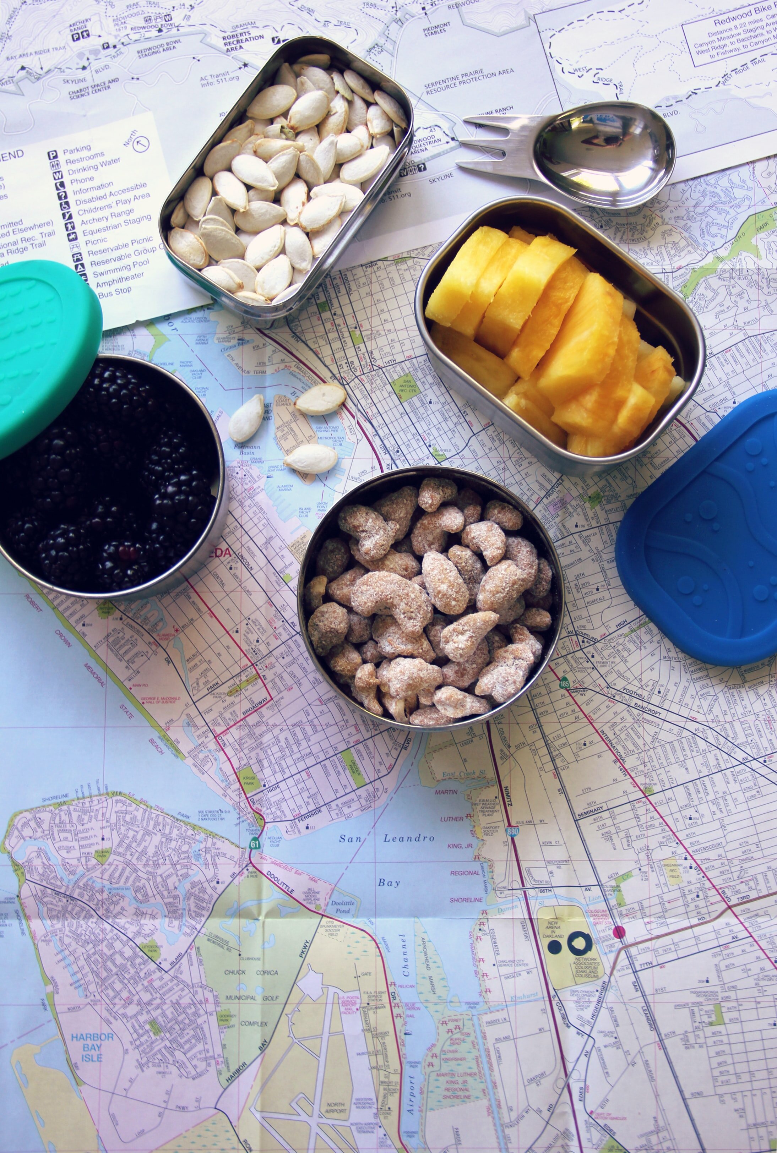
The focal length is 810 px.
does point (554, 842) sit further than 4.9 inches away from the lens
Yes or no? Yes.
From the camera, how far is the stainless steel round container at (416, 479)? 11.7 inches.
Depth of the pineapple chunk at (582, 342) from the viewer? 10.7 inches.
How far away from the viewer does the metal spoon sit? 12.5 inches.
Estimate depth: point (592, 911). 12.3 inches.
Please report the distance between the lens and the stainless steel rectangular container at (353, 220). 11.9 inches.
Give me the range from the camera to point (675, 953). 12.3 inches.
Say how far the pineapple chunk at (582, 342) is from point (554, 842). 7.4 inches.
